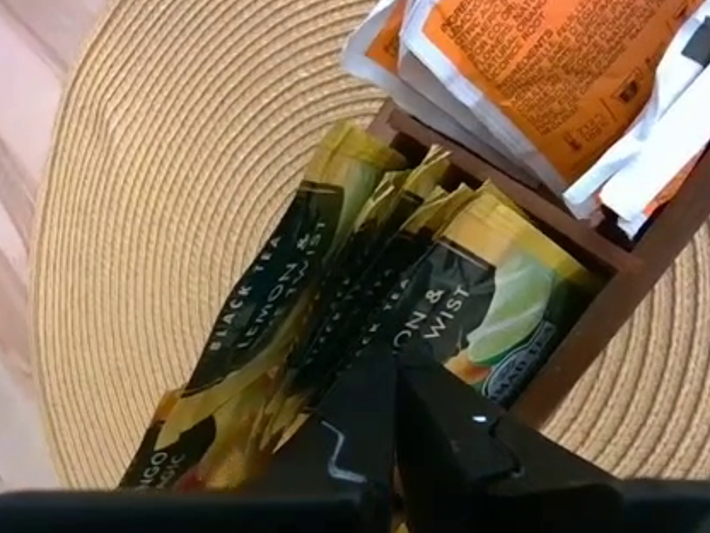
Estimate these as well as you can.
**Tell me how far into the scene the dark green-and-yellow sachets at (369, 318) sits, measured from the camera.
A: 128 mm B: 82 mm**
A: 128 mm

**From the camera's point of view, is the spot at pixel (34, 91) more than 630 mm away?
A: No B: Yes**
A: No

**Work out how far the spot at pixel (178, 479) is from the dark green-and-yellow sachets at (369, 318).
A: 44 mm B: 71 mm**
B: 71 mm

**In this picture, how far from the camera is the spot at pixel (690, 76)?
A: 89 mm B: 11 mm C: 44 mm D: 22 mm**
A: 89 mm

